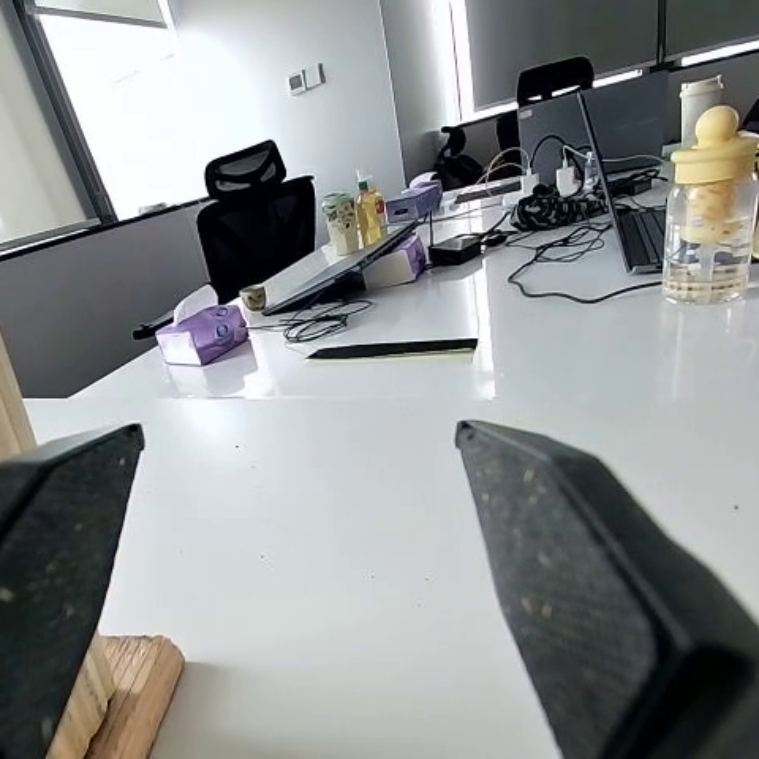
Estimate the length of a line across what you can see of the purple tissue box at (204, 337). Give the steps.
Real size: about 14.2 cm
Opposite edges: (163, 357), (242, 319)
Size in the image = sqrt((242 - 163)^2 + (357 - 319)^2) = 88 px
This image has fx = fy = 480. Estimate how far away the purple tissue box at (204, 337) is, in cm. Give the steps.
Distance from the camera = focal length * real size / size in the image = 480 * 14.2 / 88 = 77.5 cm
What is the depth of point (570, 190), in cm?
112.3
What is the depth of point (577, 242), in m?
0.831
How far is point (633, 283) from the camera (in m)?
0.609
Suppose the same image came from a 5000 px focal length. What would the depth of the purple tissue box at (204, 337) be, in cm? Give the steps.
Distance from the camera = focal length * real size / size in the image = 5000 * 14.2 / 88 = 806.8 cm
